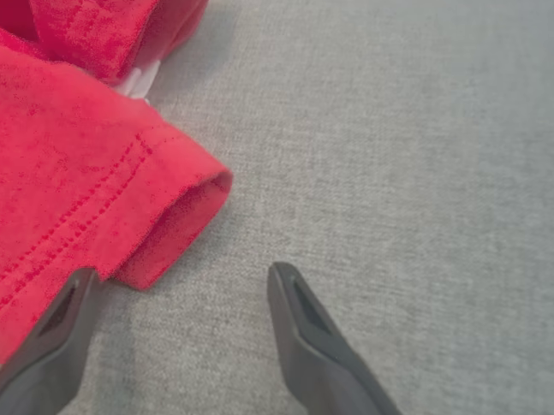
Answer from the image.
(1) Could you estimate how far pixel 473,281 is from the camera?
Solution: About 11.7 cm from the camera.
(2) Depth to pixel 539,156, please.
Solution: That's 13.8 cm.
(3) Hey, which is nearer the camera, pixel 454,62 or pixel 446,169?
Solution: Going with pixel 446,169.
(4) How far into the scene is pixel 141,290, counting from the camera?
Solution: Depth: 12.1 cm.
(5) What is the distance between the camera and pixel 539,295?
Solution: I'd estimate 11.4 cm.
